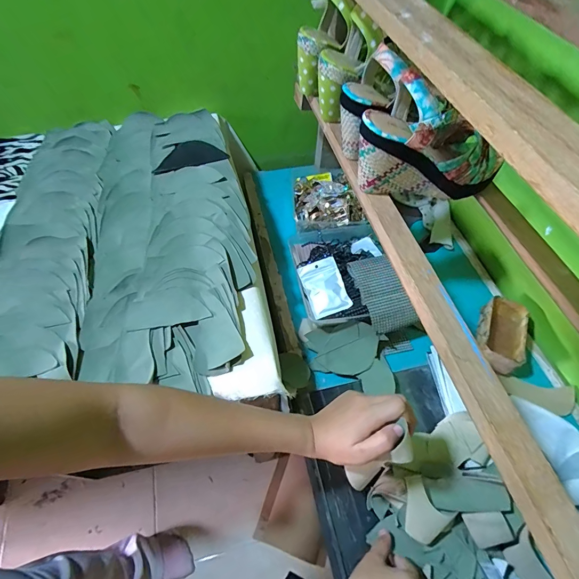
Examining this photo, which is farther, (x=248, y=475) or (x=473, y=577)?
(x=248, y=475)

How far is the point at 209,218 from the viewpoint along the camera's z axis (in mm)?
570

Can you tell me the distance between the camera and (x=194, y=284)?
0.499 m

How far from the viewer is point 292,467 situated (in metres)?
0.991

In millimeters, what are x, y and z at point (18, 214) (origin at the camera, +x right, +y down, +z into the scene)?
(-461, -128, 583)

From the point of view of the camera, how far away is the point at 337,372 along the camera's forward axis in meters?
0.575

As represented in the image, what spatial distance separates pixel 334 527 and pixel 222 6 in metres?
0.969

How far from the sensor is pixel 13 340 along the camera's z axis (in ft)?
1.523

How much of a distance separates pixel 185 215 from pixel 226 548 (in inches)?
36.09

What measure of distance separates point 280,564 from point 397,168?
3.397ft

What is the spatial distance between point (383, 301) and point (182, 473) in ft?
2.823

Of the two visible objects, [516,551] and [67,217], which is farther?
[67,217]

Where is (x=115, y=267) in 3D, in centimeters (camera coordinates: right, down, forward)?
(-26.8, -3.3, 52.9)

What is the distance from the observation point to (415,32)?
303mm

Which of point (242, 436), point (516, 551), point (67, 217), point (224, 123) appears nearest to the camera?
point (242, 436)

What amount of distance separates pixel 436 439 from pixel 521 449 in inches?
8.22

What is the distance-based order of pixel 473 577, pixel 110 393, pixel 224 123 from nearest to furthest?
pixel 110 393 < pixel 473 577 < pixel 224 123

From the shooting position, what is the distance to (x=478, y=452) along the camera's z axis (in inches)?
18.49

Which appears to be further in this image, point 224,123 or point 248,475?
point 248,475

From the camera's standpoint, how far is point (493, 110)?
232 millimetres

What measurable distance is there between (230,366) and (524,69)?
2.206 feet

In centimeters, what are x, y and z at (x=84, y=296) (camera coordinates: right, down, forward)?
(-30.1, 1.0, 50.4)

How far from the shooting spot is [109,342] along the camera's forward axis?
0.463m
